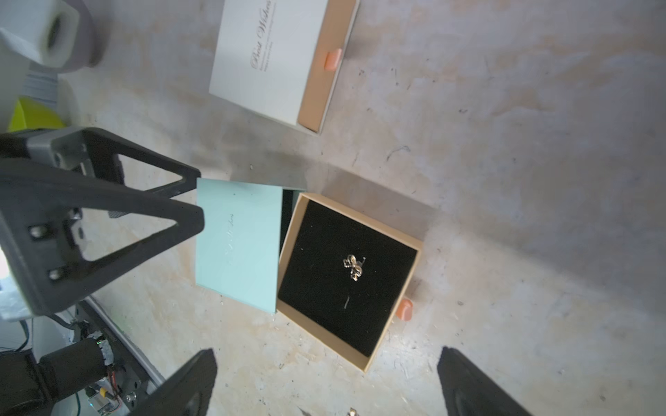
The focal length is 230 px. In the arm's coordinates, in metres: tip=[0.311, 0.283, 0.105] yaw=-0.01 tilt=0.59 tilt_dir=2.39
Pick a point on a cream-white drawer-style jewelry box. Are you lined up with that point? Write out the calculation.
Cream-white drawer-style jewelry box: pixel (266, 57)
Where the gripper would land: (375, 294)
Gap right in the picture ≈ -0.080 m
Gap up in the picture ≈ 0.153 m
Picture right, in the arm's axes = (cos(yaw), sin(yaw)) = (cos(-0.01), sin(-0.01)) = (1.000, -0.010)
Picture up, in the arm's axes = (-sin(yaw), cos(yaw)) = (0.010, 1.000)
Move = gap right · picture right + gap up · picture up = -0.080 · (1.000, -0.010) + 0.153 · (0.010, 1.000) = (-0.078, 0.154) m
Goal = tip + move = (0.311, 0.283) + (-0.078, 0.154) = (0.233, 0.437) m
Length of the move = √((-0.078)² + 0.154²) = 0.173 m
Lined up (within 0.02 m)? 0.173 ≥ 0.02, so no
